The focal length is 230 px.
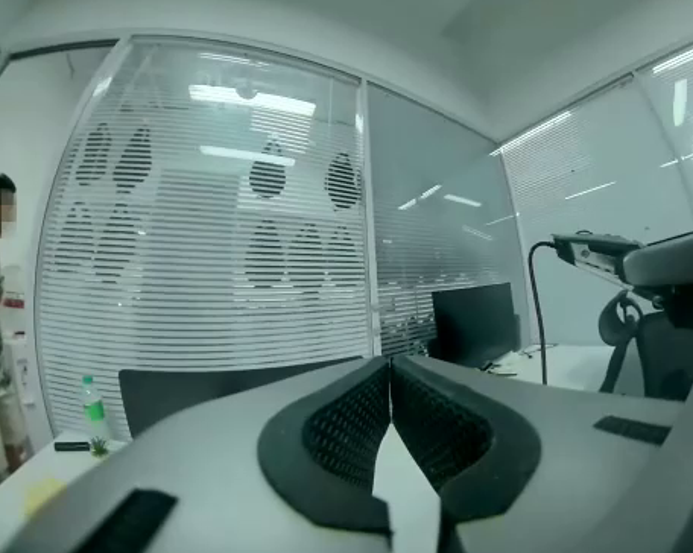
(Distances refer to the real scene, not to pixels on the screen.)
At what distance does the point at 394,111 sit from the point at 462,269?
3.121ft

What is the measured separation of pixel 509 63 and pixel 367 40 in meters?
1.308

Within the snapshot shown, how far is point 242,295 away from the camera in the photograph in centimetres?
75.6

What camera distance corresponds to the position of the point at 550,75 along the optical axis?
87.8 centimetres

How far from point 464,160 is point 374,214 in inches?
32.66

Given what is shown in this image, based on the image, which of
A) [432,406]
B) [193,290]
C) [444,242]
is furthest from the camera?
[444,242]

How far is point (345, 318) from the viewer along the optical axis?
34.50 inches

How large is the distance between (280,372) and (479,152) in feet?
5.669

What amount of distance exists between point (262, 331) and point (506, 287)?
1.140 meters

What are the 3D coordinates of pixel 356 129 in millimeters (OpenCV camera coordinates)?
(29, -690, 953)

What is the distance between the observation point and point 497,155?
1.391 meters

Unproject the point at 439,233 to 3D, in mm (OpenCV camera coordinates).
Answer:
(469, -215, 1074)

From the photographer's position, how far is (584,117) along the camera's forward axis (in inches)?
30.51

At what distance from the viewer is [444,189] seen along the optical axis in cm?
111.7

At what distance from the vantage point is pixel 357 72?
93.8 cm

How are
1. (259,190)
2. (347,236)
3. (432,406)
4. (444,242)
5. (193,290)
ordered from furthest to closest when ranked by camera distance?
(444,242) → (347,236) → (259,190) → (193,290) → (432,406)

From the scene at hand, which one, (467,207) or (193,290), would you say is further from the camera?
(467,207)

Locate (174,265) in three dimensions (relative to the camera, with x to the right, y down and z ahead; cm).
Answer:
(-56.4, -2.3, 68.1)

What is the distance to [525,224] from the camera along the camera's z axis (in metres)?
1.319

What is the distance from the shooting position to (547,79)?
0.910 m

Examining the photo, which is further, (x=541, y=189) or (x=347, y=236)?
(x=541, y=189)

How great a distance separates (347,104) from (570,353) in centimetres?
180.3
